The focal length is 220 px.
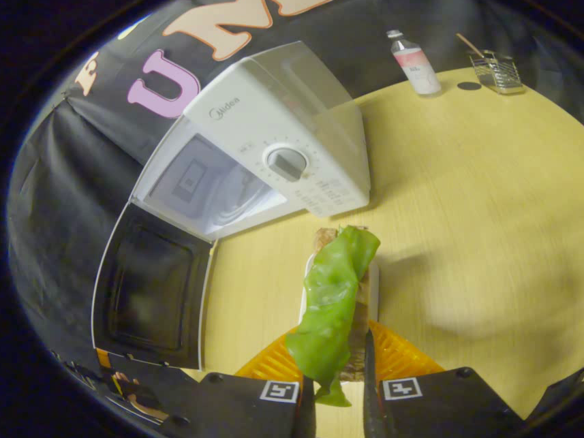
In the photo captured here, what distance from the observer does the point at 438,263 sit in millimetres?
176

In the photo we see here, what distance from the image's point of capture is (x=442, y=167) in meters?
0.223

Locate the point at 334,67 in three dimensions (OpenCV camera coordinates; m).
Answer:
(0.075, -0.410, 0.390)

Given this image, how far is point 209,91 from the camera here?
0.142 metres

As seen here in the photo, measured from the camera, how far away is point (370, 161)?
1.042ft

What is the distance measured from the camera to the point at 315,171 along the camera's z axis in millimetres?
230

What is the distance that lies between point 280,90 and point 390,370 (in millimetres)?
233

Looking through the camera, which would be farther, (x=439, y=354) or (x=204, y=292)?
(x=204, y=292)

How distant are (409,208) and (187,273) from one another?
0.453 metres

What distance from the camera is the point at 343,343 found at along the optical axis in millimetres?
85

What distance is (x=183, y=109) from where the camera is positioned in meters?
0.544

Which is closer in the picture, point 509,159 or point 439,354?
point 439,354

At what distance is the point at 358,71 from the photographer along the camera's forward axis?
1.274 feet

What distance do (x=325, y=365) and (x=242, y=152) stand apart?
0.216 metres

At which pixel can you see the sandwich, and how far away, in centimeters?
(333,302), 10.0 centimeters

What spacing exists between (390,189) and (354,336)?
223mm

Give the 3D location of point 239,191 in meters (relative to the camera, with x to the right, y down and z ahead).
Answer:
(-0.114, -0.066, 0.457)

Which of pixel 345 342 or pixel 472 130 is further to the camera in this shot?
pixel 472 130
